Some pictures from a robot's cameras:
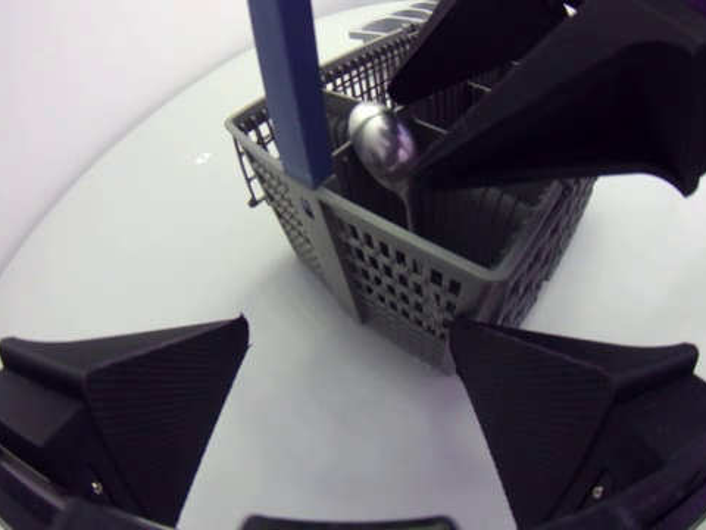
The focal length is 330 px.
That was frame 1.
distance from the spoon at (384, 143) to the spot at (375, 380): 132mm
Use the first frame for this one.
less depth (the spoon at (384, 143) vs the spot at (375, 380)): The spoon at (384, 143)
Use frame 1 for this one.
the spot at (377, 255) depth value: 116mm
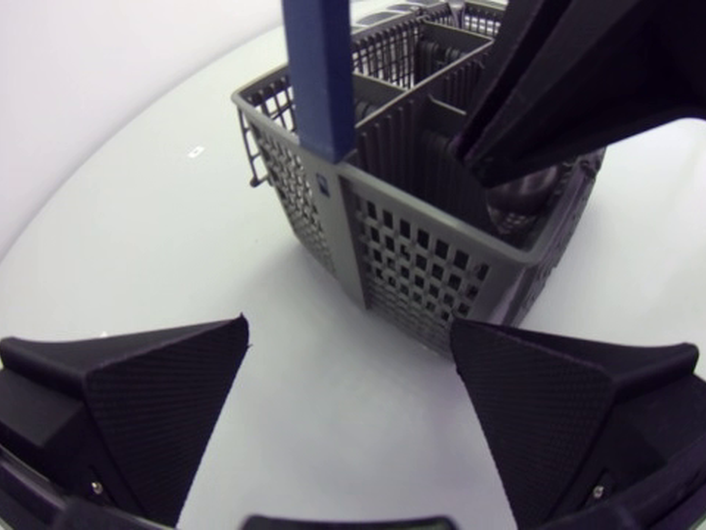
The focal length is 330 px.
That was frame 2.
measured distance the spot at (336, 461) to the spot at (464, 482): 69mm
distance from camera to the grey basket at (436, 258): 111mm
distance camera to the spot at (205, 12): 467mm
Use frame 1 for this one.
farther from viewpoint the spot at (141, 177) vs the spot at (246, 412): The spot at (141, 177)
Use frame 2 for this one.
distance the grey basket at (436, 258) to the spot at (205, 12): 683mm
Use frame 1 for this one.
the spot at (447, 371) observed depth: 175mm
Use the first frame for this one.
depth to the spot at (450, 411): 169mm
